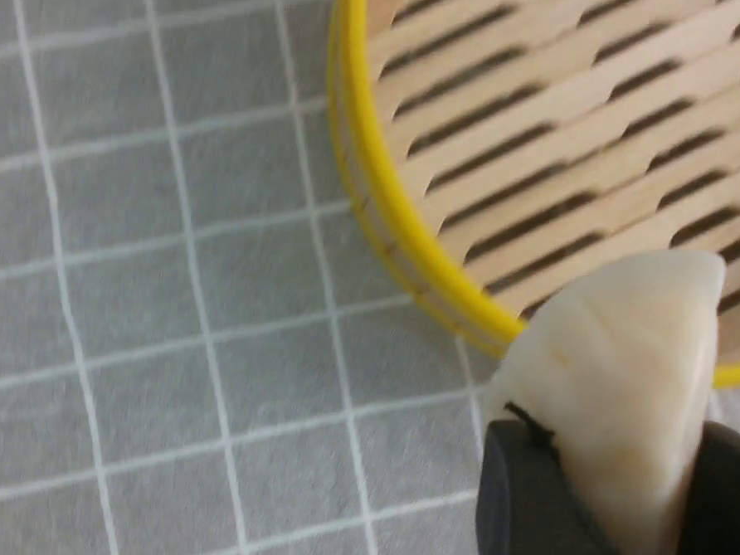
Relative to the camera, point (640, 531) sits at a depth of 4.0 in.
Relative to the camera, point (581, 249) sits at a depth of 11.2 in.
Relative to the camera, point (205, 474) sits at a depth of 11.1 in.
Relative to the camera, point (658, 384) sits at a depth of 3.9 in.
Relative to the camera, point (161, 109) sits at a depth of 11.4 in.
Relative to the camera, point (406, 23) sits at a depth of 11.0 in.
